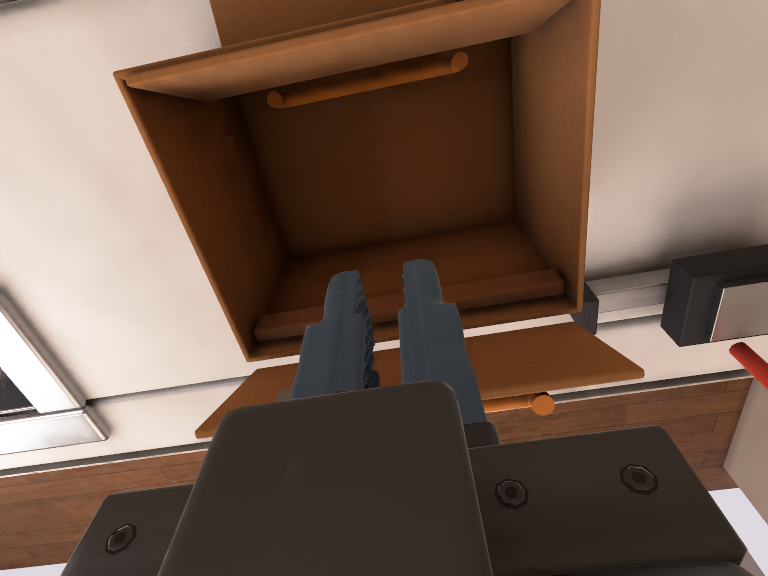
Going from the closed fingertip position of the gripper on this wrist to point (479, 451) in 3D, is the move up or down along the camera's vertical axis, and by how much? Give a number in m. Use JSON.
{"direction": "down", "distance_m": 0.023}

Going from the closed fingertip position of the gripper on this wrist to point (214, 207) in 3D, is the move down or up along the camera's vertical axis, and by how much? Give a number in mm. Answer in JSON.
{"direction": "up", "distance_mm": 66}

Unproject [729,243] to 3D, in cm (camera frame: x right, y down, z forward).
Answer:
(39.8, -5.1, 50.4)

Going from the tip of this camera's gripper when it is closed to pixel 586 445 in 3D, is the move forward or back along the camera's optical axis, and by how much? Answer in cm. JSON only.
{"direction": "back", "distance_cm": 9.1}

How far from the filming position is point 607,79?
413 mm

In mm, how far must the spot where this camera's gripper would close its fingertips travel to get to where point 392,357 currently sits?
171

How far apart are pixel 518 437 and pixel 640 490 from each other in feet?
7.098

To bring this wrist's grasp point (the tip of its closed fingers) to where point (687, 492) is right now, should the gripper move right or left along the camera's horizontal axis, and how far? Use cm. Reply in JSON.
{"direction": "right", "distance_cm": 4.0}

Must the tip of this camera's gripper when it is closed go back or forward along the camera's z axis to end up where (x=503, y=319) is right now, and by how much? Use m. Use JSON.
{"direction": "forward", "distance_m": 0.180}

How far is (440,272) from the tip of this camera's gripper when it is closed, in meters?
0.262

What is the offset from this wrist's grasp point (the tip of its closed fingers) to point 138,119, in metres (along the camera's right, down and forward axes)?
(-0.147, -0.104, 0.101)

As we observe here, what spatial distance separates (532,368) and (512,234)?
0.735ft

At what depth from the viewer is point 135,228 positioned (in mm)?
491

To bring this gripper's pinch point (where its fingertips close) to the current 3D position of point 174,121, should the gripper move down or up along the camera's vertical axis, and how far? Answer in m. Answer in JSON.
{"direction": "up", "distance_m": 0.117}

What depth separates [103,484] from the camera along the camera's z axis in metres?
2.202

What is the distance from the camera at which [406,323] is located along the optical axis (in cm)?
12.0

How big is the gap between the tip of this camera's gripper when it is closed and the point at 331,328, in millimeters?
40

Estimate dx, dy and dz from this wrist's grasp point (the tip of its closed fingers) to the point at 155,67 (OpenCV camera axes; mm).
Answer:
(-129, -127, 87)

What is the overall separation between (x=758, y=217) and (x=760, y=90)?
14.2 cm

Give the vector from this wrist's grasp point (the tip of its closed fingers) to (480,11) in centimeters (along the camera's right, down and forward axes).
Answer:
(5.0, -15.0, 7.3)
